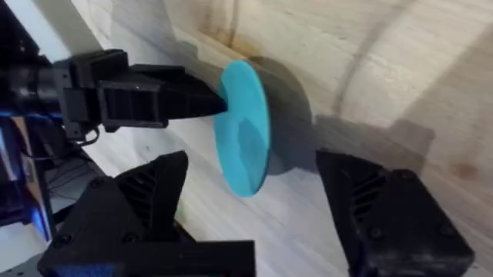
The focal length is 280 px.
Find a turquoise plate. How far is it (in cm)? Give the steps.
Pixel: (246, 128)
Endpoints: (241, 60), (241, 196)
Size in pixels = 196 − 60 = 136 px
Actual size ≈ 11.3 cm
Distance from the camera = focal length × actual size ÷ size in pixels = 280 × 11.3 ÷ 136 = 23.3 cm
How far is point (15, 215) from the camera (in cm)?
165.3
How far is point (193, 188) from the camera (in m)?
0.369
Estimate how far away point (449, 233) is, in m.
0.110
